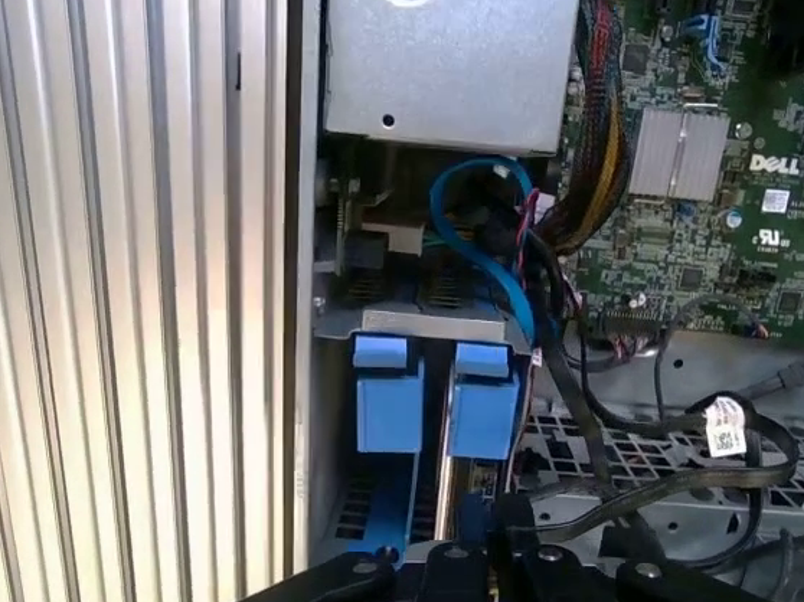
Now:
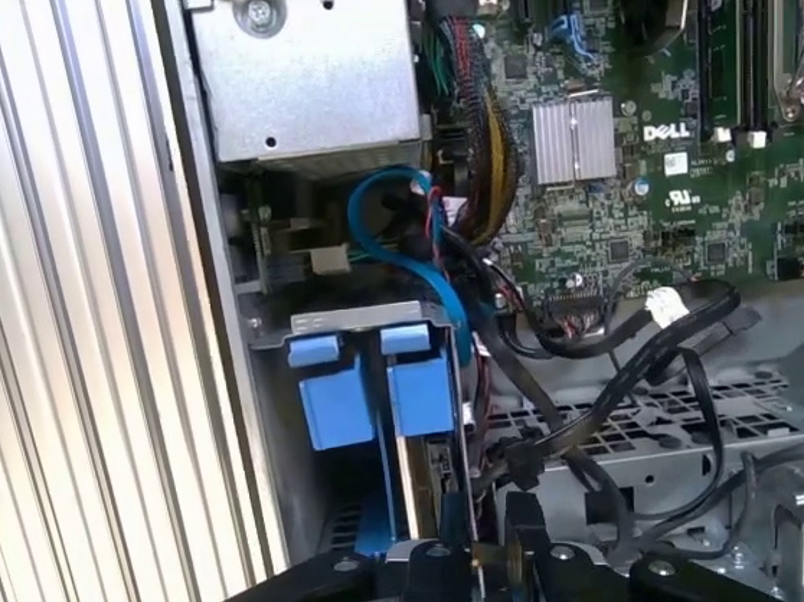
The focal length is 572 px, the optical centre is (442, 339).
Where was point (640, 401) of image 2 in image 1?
[672, 434]
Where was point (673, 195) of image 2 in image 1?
[763, 233]
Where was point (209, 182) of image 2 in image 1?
[311, 150]
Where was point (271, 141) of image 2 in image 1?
[388, 120]
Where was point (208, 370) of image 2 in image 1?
[237, 308]
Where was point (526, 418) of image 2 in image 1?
[554, 427]
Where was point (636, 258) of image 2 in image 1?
[706, 290]
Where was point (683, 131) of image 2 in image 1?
[793, 168]
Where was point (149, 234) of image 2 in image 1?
[201, 153]
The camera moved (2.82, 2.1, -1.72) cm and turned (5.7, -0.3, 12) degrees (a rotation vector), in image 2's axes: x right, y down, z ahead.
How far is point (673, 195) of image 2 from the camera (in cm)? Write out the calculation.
In image 1: (763, 233)
Lens distortion: small
Corrected for the turn = (763, 233) rotated by (-5.7, 0.3, -12) degrees = (738, 227)
Shift in x = 738 - 673 = 65 px
Pixels from centre = 738 - 442 = 296 px
Depth = (focal length * move right - pixels from centre * move ahead) / shift = (572 * 2.82 - 296 * (-1.72)) / 65 = (1613.04 - (-509.12)) / 65 = 2122.16 / 65 = 32.6 cm
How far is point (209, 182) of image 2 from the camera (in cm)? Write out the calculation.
In image 1: (311, 150)
Lens distortion: small
Corrected for the turn = (311, 150) rotated by (-5.7, 0.3, -12) degrees = (288, 241)
Shift in x = 288 - 209 = 79 px
Pixels from centre = 288 - 442 = -154 px
Depth = (focal length * move right - pixels from centre * move ahead) / shift = (572 * 2.82 - (-154) * (-1.72)) / 79 = (1613.04 - 264.88) / 79 = 1348.16 / 79 = 17.1 cm
